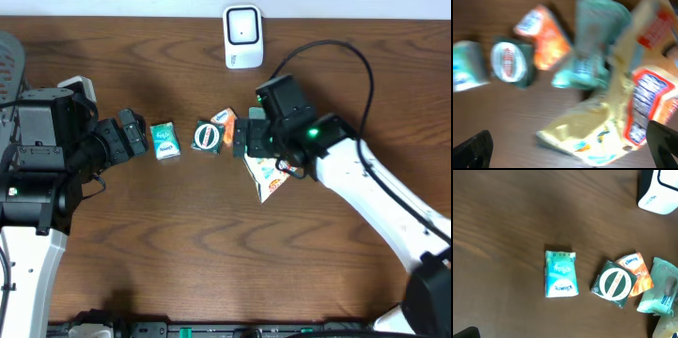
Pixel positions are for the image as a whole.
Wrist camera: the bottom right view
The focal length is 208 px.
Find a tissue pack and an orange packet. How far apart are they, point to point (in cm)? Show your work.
Tissue pack: at (561, 274), depth ≈ 33.1 cm
Orange packet: at (638, 272), depth ≈ 38.8 cm
Offset across the image ≈ 14.0 cm
Depth offset = 38.8 - 33.1 = 5.7 cm
Straight-line distance = √(offset across the image² + depth offset²) = √(14.0² + 5.7²) = 15.1 cm
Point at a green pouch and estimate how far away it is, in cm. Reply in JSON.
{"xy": [664, 288], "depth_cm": 39.1}
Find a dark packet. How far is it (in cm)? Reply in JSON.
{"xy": [614, 283], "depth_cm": 35.7}
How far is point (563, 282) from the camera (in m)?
0.331
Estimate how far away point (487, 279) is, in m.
0.324
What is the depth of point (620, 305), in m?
0.362
